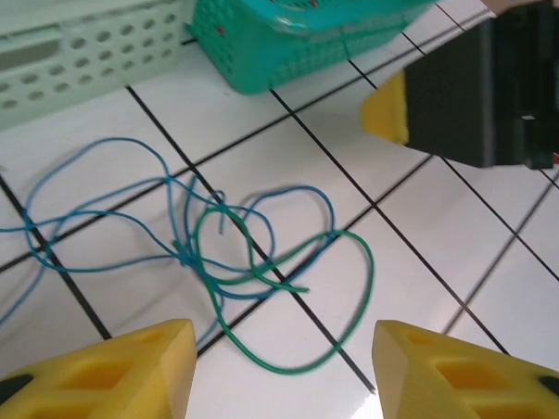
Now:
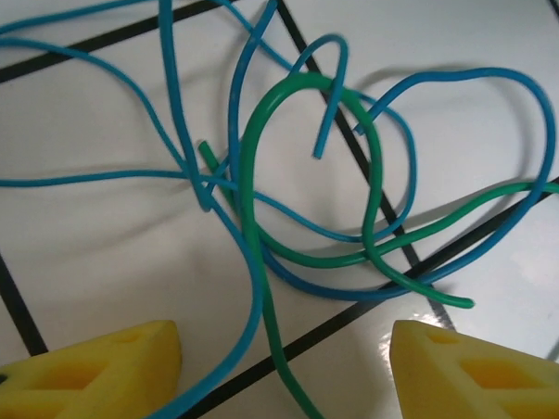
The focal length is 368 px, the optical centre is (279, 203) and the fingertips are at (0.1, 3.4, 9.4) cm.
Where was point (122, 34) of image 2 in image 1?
[129, 200]
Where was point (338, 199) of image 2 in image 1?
[238, 254]
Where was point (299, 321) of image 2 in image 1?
[232, 311]
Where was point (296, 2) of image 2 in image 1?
[205, 172]
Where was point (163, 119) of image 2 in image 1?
[155, 233]
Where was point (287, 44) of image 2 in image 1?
[205, 192]
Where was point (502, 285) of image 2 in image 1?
[325, 280]
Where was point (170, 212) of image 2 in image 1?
[166, 274]
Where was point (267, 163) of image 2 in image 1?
[204, 244]
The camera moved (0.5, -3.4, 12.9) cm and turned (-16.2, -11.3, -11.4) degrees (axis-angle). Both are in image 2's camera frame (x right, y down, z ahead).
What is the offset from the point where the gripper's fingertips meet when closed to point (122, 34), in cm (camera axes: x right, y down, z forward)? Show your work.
Match in image 1: (129, 200)
Lens distortion: small
With the camera's turn undone = (129, 200) rotated by (16.2, 11.3, 11.4) degrees = (217, 74)
Shift in x = 217 - 122 = 95 px
Pixels from centre = 217 - 279 = -62 px
Depth = (focal length × move right - pixels from centre × move ahead) / shift = (368 × 0.5 - (-62) × 12.9) / 95 = (184 - (-799.8)) / 95 = 983.8 / 95 = 10.4 cm
Right of the camera = (x - centre x) × depth / focal length = (122 - 279) × 10.4 / 368 = -4.4 cm
Down from the camera = (y - centre y) × depth / focal length = (34 - 203) × 10.4 / 368 = -4.8 cm
From the fingertips = (right, down, depth) - fingertips = (-4.4, -4.8, 10.4) - (0.1, 3.4, 9.4) = (-4.5, -8.2, 1.0) cm
Between the fingers? no
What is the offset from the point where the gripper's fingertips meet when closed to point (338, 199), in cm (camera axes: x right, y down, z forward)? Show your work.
Match in image 1: (238, 254)
Lens distortion: small
With the camera's turn undone = (238, 254) rotated by (16.2, 11.3, 11.4) degrees = (312, 148)
Shift in y = 148 - 199 = -51 px
Pixels from centre = 148 - 203 = -55 px
Depth = (focal length × move down - pixels from centre × move ahead) / shift = (368 × (-3.4) - (-55) × 12.9) / (-51) = (-1251.2 - (-709.5)) / (-51) = -541.7 / (-51) = 10.6 cm
Right of the camera = (x - centre x) × depth / focal length = (338 - 279) × 10.6 / 368 = 1.7 cm
Down from the camera = (y - centre y) × depth / focal length = (199 - 203) × 10.6 / 368 = -0.1 cm
From the fingertips = (right, down, depth) - fingertips = (1.7, -0.1, 10.6) - (0.1, 3.4, 9.4) = (1.6, -3.5, 1.2) cm
Between the fingers? no
